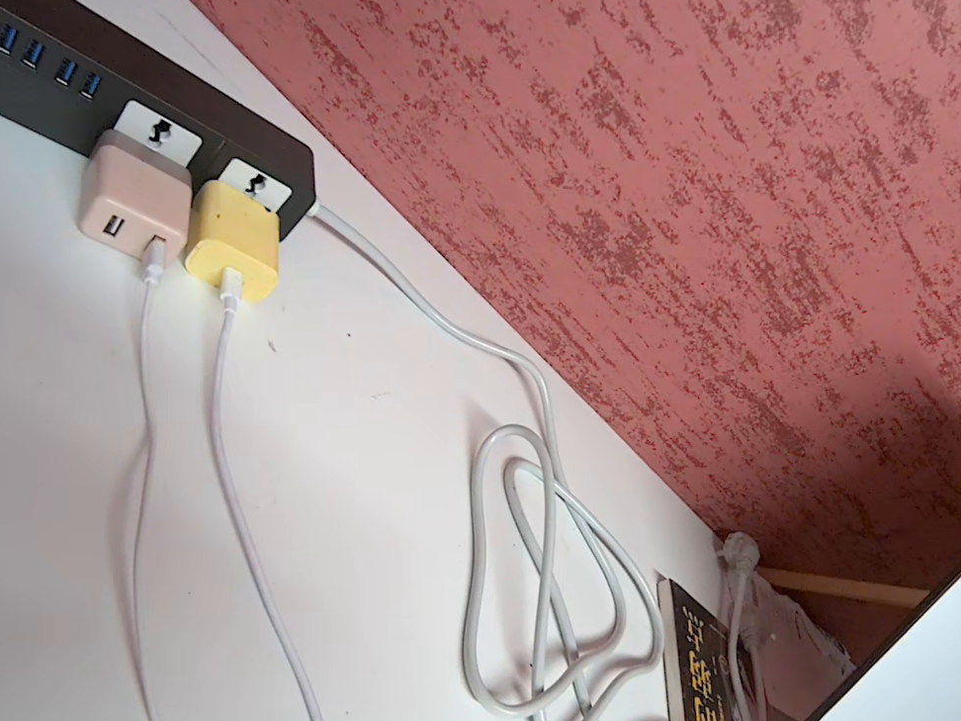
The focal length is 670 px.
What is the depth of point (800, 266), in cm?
50.5
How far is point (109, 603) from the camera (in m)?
0.241
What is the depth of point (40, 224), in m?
0.284
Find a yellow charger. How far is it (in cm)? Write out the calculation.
Location: (231, 227)
Edges: (216, 287), (251, 198)
Apparent span = sqrt((251 - 216)^2 + (287 - 198)^2) = 96 px
Physical span: about 4.9 cm
Depth = focal length * physical span / apparent span = 670 * 4.9 / 96 = 34.2 cm
